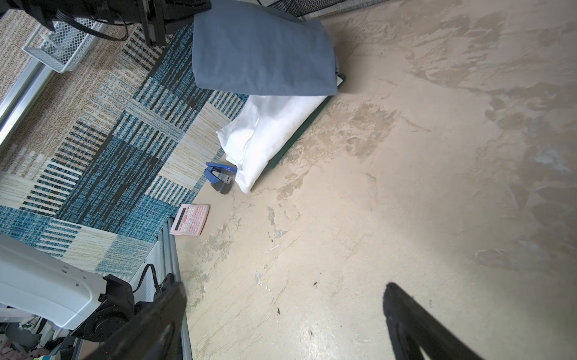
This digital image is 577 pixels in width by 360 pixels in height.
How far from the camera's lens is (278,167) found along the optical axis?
0.401m

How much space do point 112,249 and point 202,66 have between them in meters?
0.629

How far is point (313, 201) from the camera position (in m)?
0.309

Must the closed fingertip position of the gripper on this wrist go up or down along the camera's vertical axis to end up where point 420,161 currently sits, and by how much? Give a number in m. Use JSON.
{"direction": "up", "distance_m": 0.068}

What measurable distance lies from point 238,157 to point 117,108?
0.338 metres

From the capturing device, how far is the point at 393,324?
86mm

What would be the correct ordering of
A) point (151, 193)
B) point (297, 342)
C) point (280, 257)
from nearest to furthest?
point (297, 342) < point (280, 257) < point (151, 193)

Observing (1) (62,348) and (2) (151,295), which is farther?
(1) (62,348)

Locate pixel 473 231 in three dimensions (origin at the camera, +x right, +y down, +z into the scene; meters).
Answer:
(0.166, 0.044, 0.178)

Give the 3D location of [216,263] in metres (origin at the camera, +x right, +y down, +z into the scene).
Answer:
(-0.137, 0.159, 0.402)

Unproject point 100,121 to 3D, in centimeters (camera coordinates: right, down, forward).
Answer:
(-45.3, -13.0, 49.7)

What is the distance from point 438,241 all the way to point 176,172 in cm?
65.7

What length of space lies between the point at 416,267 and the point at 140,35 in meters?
0.671

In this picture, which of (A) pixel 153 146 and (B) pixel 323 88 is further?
(A) pixel 153 146

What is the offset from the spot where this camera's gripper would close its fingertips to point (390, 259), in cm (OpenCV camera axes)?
(11.1, 2.9, 11.7)

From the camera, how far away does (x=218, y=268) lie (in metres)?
0.392

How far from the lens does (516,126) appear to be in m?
0.189

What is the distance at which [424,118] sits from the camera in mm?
249

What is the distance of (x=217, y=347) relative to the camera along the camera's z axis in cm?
31.2

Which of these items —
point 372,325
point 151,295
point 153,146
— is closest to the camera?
point 372,325

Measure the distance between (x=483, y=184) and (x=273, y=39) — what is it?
1.041 feet

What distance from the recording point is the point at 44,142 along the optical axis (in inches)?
18.17

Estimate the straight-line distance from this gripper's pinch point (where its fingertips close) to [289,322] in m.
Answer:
0.199

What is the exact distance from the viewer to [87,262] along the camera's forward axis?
23.57 inches

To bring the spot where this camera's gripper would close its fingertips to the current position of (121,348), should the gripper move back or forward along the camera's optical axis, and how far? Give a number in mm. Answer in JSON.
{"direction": "back", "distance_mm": 36}

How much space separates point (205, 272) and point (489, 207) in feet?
1.458

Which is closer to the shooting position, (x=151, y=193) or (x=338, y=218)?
(x=338, y=218)
